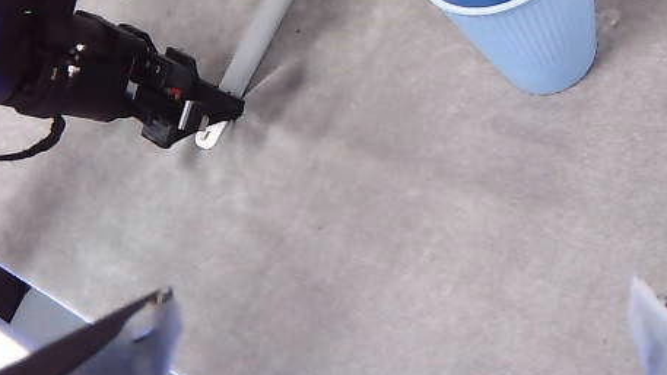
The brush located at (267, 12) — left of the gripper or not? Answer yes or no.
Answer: Yes
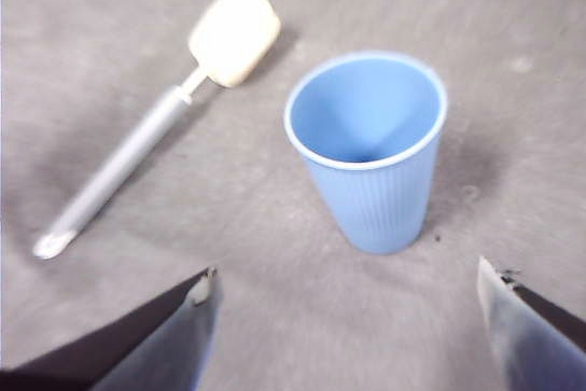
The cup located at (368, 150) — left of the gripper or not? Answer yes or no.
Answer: No
